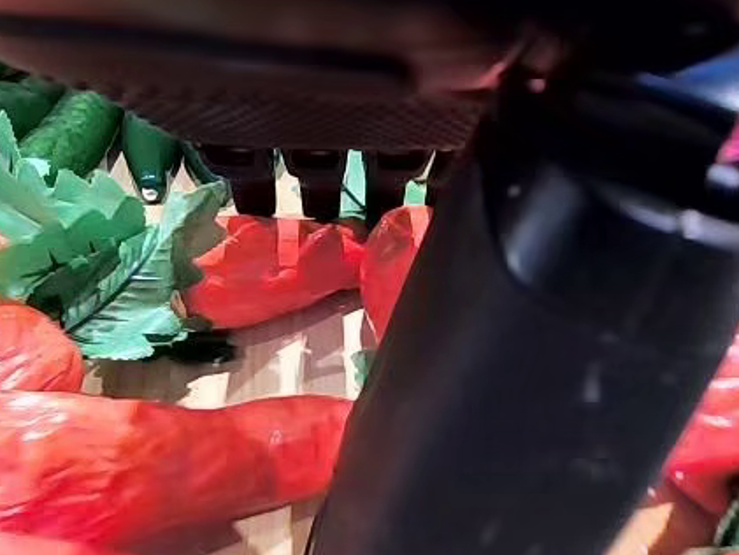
point x=86, y=162 depth estimate - 23 centimetres
point x=50, y=44 camera range - 5 centimetres
distance between point x=83, y=11 and point x=86, y=162 - 21 centimetres
depth to point x=139, y=490 - 9 centimetres
depth at point x=350, y=554 - 6 centimetres
